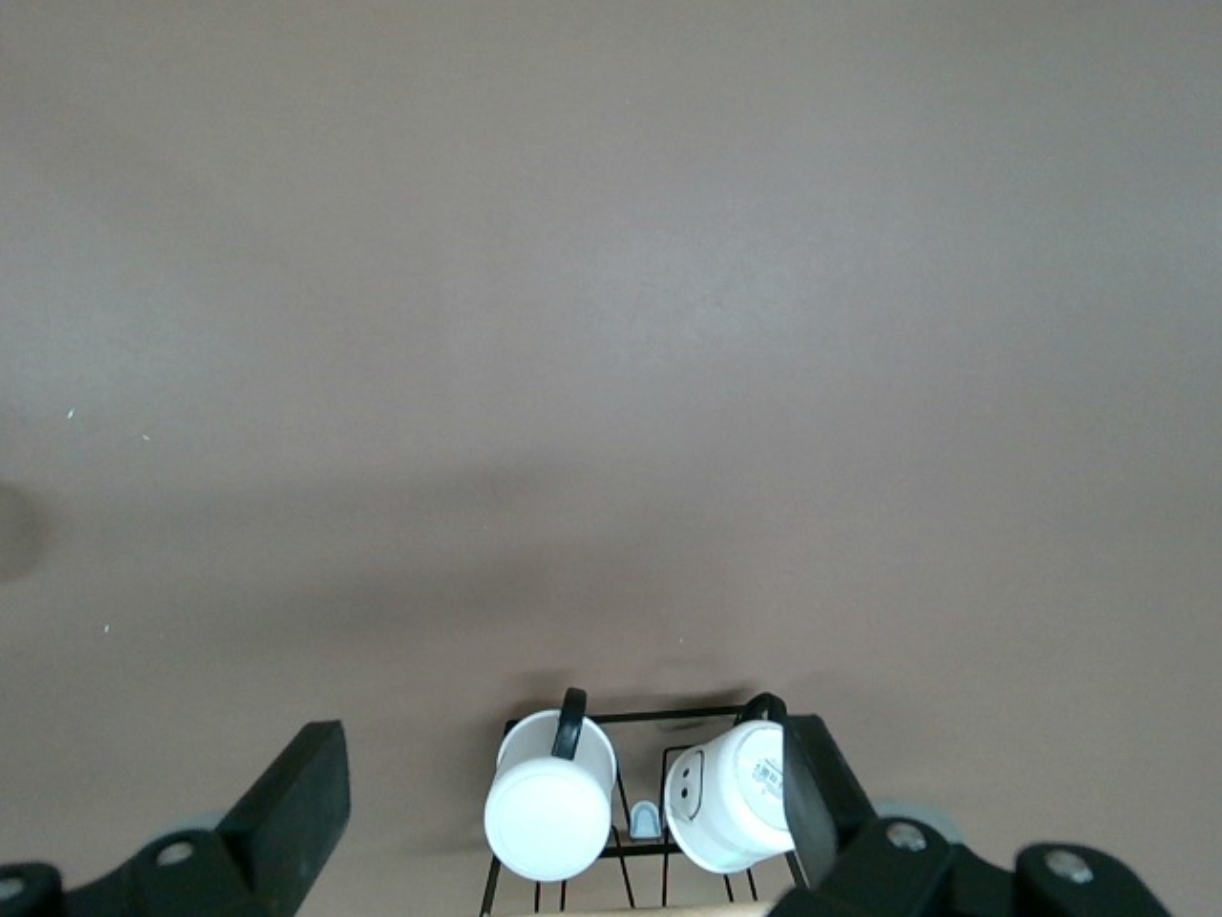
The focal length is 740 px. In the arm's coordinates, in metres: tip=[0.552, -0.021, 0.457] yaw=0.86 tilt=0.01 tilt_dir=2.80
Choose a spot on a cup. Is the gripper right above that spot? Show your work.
Cup: pixel (548, 797)
Going straight down, the gripper lands at: (598, 471)
Error right in the picture ≈ -0.034 m
Error up in the picture ≈ -0.204 m
Picture right, in the arm's axes = (cos(yaw), sin(yaw)) = (cos(0.86), sin(0.86)) = (0.652, 0.758)
Picture up, in the arm's axes = (-sin(yaw), cos(yaw)) = (-0.758, 0.652)
Move = error right × picture right + error up × picture up = -0.034 × (0.652, 0.758) + (-0.204) × (-0.758, 0.652) = (0.132, -0.159) m
New position = tip + move = (0.552, -0.021) + (0.132, -0.159) = (0.684, -0.180) m
Distance to move = √(0.132² + (-0.159)²) = 0.207 m
Lined up (within 0.02 m)? 0.207 ≥ 0.02, so no
